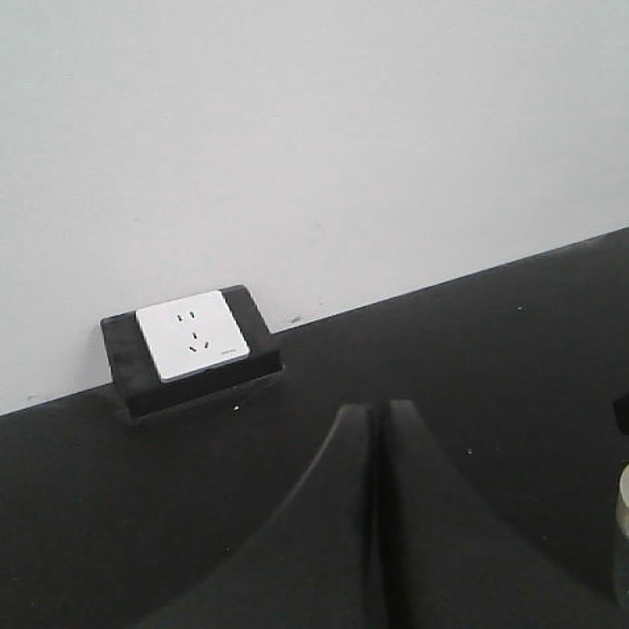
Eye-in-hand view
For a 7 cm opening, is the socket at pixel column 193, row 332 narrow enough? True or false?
false

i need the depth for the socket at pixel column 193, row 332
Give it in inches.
That's 24.7 in.

